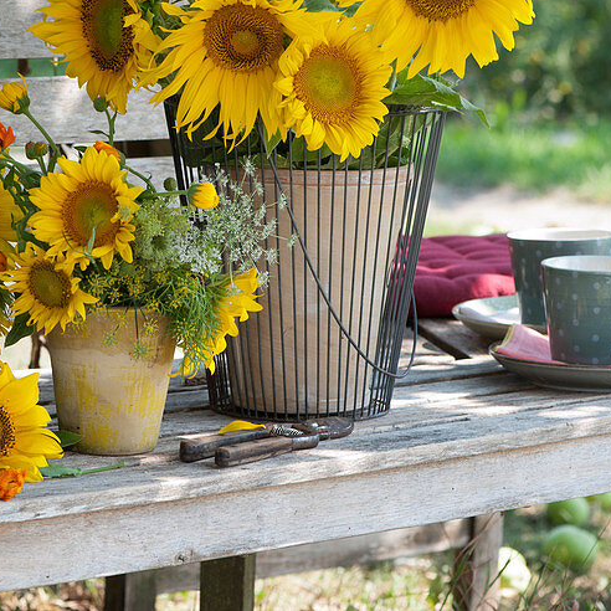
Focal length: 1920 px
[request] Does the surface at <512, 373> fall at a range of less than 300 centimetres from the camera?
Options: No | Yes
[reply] Yes
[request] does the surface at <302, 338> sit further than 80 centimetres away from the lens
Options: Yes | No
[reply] Yes
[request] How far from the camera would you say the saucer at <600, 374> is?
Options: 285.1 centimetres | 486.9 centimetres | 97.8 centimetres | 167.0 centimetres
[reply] 167.0 centimetres
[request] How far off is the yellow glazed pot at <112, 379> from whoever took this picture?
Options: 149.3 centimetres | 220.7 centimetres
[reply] 149.3 centimetres
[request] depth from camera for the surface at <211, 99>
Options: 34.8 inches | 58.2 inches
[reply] 58.2 inches
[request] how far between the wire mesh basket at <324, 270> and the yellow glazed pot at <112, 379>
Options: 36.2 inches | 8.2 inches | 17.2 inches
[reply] 8.2 inches
